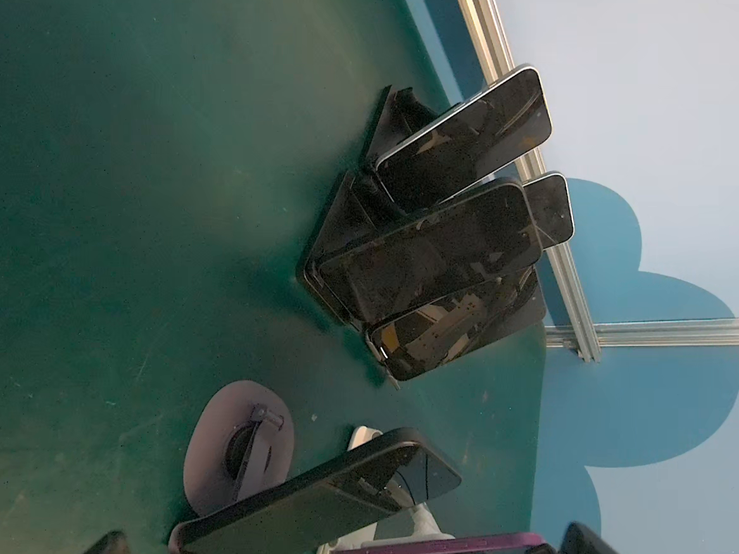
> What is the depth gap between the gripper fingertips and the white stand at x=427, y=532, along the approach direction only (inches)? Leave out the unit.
5.3
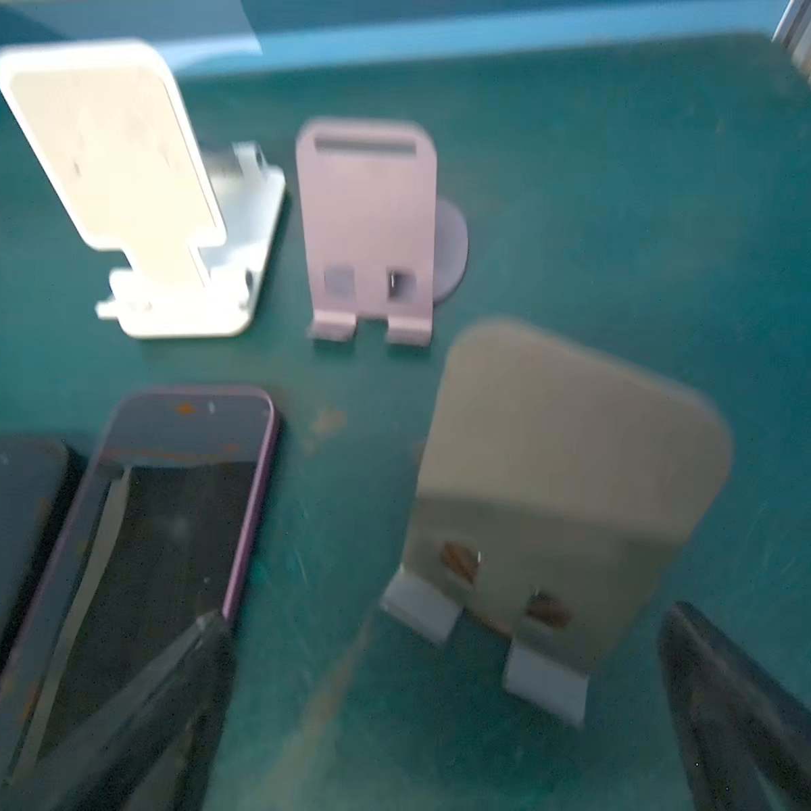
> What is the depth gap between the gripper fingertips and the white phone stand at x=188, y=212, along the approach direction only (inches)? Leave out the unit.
5.5
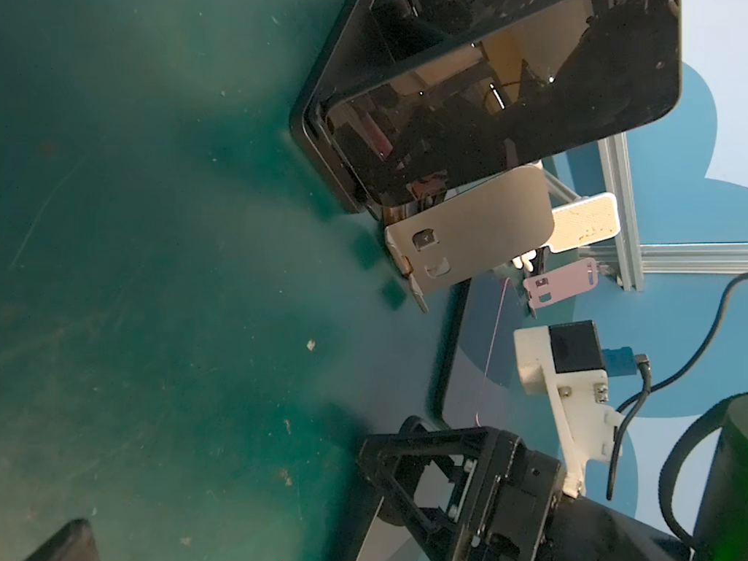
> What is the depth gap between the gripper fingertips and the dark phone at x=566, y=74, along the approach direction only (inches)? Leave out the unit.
5.5
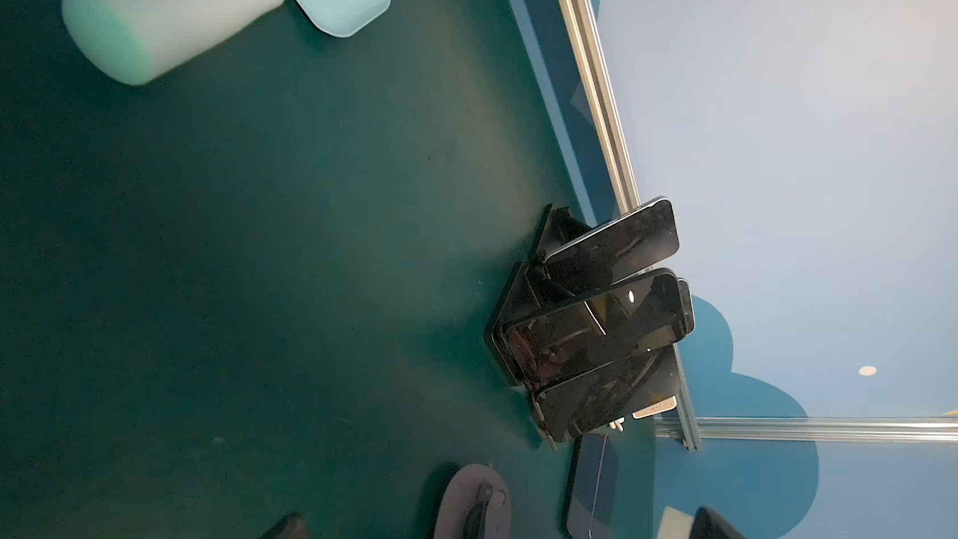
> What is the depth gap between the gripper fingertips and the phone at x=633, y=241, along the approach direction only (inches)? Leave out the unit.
12.7
